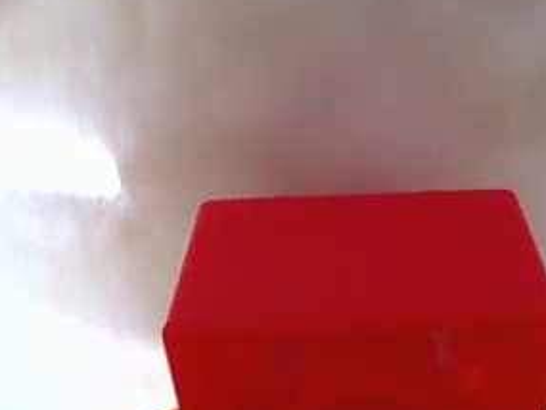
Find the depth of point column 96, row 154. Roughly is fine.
Approximately 0.09 m.
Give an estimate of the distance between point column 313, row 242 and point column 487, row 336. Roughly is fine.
Looks like 0.02 m.
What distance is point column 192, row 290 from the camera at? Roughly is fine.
It's roughly 0.07 m from the lens.
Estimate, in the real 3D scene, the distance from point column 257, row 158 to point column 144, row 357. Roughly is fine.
Just about 0.04 m.
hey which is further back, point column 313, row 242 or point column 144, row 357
Point column 144, row 357 is the farther one.
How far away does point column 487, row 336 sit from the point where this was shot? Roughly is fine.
Point column 487, row 336 sits about 0.06 m away.
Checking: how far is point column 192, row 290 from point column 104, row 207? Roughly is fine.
It comes to 0.03 m.
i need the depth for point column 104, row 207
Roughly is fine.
Approximately 0.10 m.
